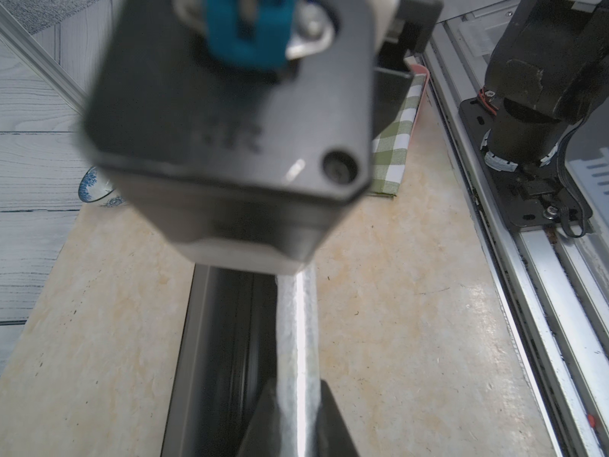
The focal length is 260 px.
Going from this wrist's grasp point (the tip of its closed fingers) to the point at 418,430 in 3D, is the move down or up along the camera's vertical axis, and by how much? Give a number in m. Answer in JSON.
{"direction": "down", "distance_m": 0.111}

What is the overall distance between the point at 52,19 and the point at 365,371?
2.449 feet

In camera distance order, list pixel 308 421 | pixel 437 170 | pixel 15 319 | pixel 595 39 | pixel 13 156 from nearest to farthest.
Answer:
pixel 308 421, pixel 595 39, pixel 437 170, pixel 15 319, pixel 13 156

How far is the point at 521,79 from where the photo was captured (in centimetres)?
24.0

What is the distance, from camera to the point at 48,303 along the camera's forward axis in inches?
15.53

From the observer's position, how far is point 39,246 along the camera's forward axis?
1.483 feet

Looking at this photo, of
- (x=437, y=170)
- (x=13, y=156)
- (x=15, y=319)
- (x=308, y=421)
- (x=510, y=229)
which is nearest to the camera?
(x=308, y=421)

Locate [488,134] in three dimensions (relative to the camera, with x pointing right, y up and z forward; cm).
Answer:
(22.5, 10.7, 33.7)

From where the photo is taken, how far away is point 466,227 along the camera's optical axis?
1.008 ft

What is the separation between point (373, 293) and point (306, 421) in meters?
0.236

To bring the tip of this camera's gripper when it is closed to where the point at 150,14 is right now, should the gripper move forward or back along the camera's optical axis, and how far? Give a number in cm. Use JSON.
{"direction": "back", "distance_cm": 4.9}

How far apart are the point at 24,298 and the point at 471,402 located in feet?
2.195

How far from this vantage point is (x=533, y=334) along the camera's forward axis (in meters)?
0.242

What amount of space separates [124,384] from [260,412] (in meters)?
0.338

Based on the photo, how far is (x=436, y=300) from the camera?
0.275 m

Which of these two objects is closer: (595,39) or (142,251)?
(595,39)

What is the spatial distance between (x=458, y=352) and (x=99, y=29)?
74.4cm

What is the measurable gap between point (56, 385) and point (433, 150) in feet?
1.959

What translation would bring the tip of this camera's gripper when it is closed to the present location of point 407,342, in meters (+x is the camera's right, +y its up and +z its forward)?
(0.108, -0.052, 0.167)

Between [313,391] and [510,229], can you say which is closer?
[313,391]

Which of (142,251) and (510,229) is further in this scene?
(142,251)

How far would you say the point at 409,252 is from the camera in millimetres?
307

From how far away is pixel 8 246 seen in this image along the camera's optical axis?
41.2cm

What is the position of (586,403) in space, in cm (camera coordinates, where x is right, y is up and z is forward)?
(22.6, -13.2, 21.1)

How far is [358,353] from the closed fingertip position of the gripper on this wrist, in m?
0.193

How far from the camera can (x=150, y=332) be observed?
32.5 centimetres

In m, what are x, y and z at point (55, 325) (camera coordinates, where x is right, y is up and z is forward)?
(-0.391, -0.143, 0.369)
